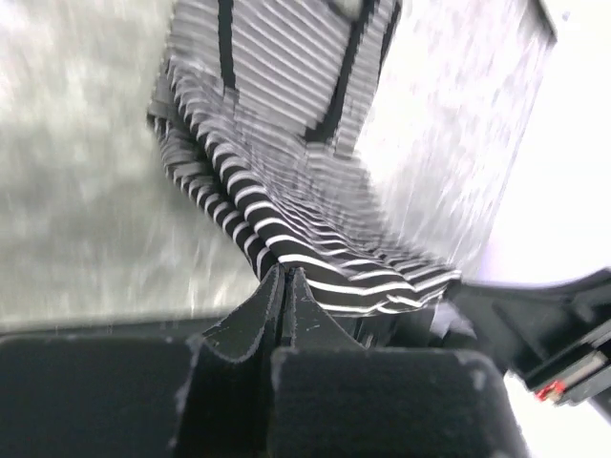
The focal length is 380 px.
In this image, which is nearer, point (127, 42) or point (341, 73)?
point (127, 42)

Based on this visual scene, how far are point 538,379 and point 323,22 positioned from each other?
1.046ft

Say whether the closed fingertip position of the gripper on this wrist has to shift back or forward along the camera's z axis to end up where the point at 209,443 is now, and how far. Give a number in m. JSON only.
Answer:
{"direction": "back", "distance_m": 0.105}

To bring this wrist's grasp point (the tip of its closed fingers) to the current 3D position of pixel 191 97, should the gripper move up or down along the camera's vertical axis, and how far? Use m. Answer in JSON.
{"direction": "up", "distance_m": 0.105}

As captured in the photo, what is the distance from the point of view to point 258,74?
28.8 centimetres

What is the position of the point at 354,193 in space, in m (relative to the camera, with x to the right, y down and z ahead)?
(0.050, -0.038, 0.371)

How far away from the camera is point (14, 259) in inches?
8.78

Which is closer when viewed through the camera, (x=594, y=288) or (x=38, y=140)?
(x=38, y=140)

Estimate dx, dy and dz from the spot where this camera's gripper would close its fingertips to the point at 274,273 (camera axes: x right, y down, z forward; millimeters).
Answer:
(-5, -3, -15)

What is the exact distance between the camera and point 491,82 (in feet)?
1.773

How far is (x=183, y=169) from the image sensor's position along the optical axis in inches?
9.39

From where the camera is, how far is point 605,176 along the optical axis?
606mm

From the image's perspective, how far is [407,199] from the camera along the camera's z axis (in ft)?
1.584

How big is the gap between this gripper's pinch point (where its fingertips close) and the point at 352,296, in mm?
57

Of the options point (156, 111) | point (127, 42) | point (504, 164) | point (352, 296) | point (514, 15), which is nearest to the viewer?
point (352, 296)

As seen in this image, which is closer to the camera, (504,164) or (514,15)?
(514,15)

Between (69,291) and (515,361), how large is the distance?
1.029ft

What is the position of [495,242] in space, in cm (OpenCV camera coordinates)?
(37.1, 2.2, 72.1)

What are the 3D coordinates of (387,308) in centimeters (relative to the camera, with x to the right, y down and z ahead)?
(4.9, 4.6, 22.1)

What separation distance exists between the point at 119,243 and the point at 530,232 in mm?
685

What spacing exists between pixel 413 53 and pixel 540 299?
0.287 m

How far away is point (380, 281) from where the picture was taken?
20.6 centimetres

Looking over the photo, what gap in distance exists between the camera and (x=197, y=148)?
0.803ft

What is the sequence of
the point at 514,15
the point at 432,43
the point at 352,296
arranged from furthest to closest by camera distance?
the point at 514,15, the point at 432,43, the point at 352,296

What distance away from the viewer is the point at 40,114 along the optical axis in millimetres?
211

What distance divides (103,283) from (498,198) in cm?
65.8

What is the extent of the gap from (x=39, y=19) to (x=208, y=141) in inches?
4.26
